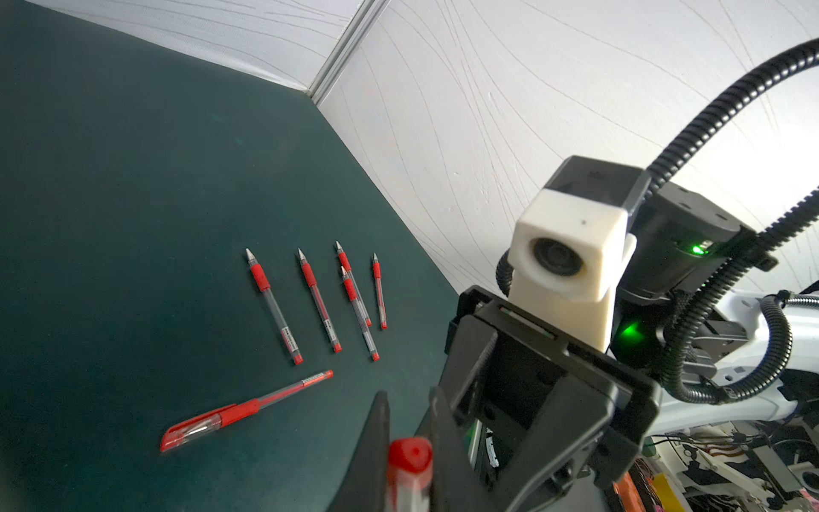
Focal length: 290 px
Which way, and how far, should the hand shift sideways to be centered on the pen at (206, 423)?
Left 151 mm
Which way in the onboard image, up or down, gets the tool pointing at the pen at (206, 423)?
Down
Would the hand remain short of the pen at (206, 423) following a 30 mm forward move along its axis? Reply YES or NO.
YES
